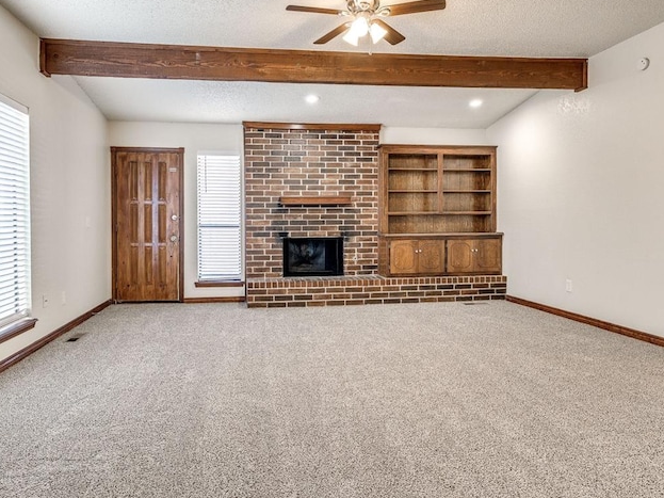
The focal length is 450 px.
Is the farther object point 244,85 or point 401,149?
point 401,149

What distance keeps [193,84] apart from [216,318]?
2589mm

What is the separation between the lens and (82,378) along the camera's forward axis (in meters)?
3.04

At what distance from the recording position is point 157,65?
4101 mm

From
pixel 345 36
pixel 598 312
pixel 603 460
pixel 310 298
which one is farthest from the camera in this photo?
pixel 310 298

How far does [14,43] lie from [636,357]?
537 centimetres

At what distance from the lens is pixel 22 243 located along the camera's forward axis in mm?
3630

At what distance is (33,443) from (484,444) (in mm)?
2084

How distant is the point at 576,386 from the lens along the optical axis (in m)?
2.80

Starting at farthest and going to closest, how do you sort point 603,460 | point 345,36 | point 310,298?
point 310,298
point 345,36
point 603,460

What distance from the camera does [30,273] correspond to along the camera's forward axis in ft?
12.1

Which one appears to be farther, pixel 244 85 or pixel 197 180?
pixel 197 180

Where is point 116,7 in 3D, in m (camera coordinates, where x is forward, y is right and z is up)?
(3.43, -1.63, 1.83)

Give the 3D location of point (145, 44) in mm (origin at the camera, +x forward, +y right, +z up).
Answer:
(4059, -1673, 1836)

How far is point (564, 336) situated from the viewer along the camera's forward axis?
411cm

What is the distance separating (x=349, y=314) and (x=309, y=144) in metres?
2.47

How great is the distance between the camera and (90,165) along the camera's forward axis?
5270mm

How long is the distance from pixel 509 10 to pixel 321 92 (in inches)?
91.4

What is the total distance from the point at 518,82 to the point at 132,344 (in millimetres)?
4445

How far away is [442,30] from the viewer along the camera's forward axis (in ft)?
12.7

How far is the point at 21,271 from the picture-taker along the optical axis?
3.61m

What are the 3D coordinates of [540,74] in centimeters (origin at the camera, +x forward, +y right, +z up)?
(457, 212, 177)

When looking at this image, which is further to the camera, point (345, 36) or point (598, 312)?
point (598, 312)
